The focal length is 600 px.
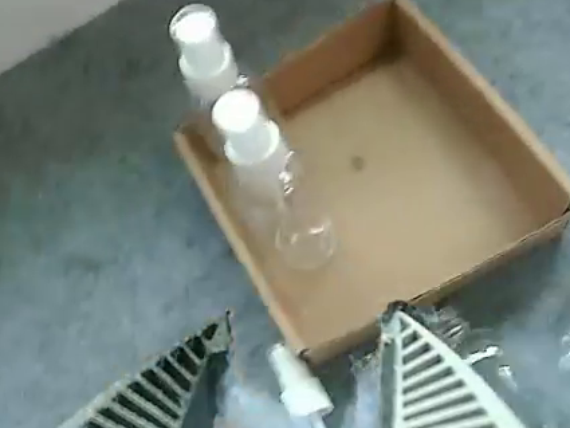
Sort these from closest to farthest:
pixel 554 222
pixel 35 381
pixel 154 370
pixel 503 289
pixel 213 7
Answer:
pixel 154 370 → pixel 554 222 → pixel 503 289 → pixel 35 381 → pixel 213 7

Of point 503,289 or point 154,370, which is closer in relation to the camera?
point 154,370

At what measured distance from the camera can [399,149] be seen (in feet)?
1.18

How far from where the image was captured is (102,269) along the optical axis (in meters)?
0.37

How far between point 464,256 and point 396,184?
5.6 centimetres

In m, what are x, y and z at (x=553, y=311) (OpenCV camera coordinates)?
(0.133, 0.049, 0.309)

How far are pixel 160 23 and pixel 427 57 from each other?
196mm

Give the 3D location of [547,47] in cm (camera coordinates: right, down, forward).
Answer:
(15.0, -9.5, 36.4)

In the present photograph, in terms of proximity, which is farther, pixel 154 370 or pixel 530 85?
pixel 530 85

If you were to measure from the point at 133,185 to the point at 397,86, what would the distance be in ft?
0.58

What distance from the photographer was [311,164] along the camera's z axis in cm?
36.8

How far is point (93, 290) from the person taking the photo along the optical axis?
370mm

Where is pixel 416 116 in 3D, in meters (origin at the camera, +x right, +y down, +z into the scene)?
(0.077, -0.057, 0.365)

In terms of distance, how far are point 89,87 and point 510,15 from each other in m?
0.28

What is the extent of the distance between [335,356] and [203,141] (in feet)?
0.49

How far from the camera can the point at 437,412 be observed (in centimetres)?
9.8

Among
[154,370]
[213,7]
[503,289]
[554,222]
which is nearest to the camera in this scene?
[154,370]

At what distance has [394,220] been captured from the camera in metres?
0.34

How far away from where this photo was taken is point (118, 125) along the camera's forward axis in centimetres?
41.3

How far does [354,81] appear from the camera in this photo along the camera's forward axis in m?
0.38

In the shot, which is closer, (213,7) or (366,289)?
(366,289)

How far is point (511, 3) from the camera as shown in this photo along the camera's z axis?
38.0cm

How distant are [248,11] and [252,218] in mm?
155
